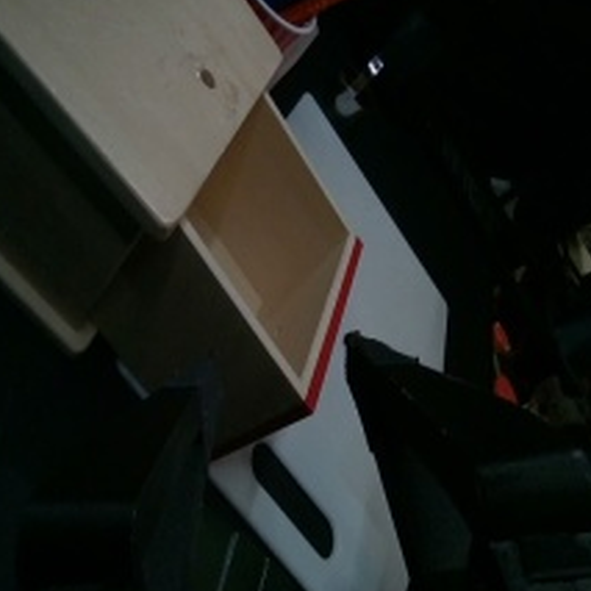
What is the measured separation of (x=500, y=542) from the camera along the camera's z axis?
0.073m

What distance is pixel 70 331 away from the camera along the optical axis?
21.9 cm

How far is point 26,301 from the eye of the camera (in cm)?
21.0

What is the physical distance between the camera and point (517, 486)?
0.073 m

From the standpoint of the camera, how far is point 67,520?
0.068 meters

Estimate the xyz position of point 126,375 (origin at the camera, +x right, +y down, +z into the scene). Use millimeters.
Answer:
(-96, 34, 242)

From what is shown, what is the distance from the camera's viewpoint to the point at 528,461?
0.245ft

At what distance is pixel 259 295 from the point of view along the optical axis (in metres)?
0.337

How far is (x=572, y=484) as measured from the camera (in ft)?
0.242

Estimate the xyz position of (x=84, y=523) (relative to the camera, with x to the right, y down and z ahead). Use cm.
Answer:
(-3.4, 2.8, 6.8)

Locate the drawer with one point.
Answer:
(259, 245)
